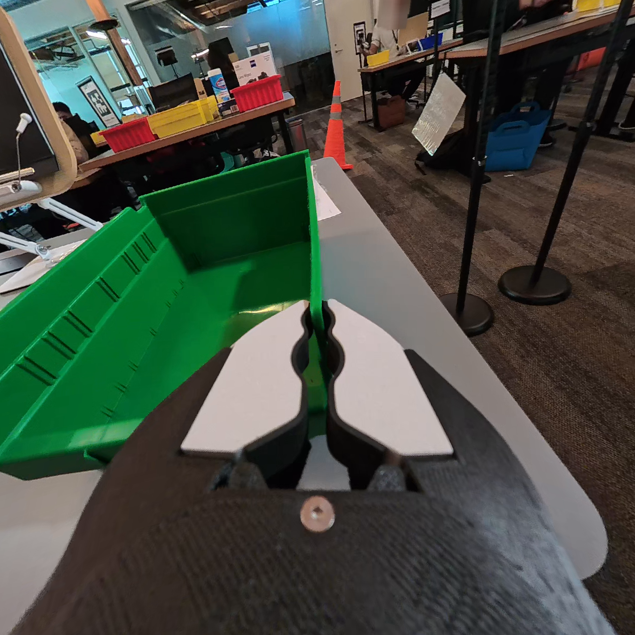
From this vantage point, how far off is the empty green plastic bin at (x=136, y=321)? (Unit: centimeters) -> ~27.1 cm
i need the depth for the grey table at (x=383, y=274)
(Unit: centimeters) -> ~28.9 cm
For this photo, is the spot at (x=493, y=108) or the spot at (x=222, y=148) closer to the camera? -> the spot at (x=222, y=148)
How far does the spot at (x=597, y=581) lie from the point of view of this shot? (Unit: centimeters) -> ~57.3 cm
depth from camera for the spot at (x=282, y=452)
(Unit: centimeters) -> ~7.1 cm
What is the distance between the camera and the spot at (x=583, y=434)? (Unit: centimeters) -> ~76.4 cm
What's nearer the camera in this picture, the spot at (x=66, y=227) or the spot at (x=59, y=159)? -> the spot at (x=59, y=159)
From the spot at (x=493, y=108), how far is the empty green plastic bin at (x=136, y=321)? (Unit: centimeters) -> ~279.5 cm
